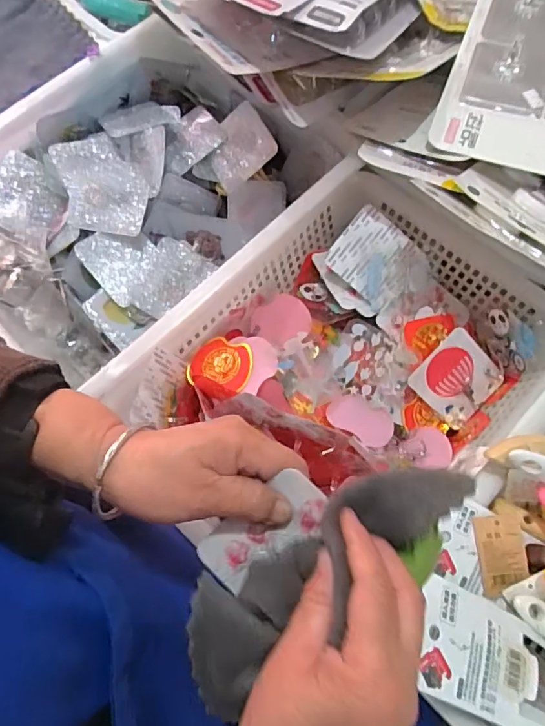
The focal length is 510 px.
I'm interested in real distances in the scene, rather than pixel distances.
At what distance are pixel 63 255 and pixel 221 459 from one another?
0.381 metres

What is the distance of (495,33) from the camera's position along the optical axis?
0.510 metres

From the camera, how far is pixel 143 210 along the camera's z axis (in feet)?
1.801

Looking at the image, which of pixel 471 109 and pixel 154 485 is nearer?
pixel 154 485

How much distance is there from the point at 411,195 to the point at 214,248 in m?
0.216

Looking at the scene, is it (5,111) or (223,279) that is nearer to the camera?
(223,279)

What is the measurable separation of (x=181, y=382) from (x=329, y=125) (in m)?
0.301

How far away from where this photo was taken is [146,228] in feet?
1.835

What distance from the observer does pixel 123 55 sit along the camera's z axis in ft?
1.926

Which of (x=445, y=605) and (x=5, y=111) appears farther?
(x=5, y=111)

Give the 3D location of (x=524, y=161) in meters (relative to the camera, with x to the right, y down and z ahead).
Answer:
(0.224, -0.179, 0.450)

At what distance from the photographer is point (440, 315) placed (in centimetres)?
50.7

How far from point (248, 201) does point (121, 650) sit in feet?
1.465

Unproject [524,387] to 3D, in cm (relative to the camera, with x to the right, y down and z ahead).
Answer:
(23.8, 2.4, 47.9)

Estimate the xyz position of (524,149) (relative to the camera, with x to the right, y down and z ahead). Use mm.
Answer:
(225, -191, 452)

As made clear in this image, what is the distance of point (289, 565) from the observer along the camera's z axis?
0.266 meters

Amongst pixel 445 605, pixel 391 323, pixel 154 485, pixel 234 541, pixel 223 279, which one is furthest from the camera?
pixel 391 323

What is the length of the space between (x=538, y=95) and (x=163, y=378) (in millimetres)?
441

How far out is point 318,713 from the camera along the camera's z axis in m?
0.211

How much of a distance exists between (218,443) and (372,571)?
0.100 meters

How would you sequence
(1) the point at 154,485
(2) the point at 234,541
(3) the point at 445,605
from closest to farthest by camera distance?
1. (1) the point at 154,485
2. (2) the point at 234,541
3. (3) the point at 445,605

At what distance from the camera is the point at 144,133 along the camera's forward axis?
0.562 m

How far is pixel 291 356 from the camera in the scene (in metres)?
0.477
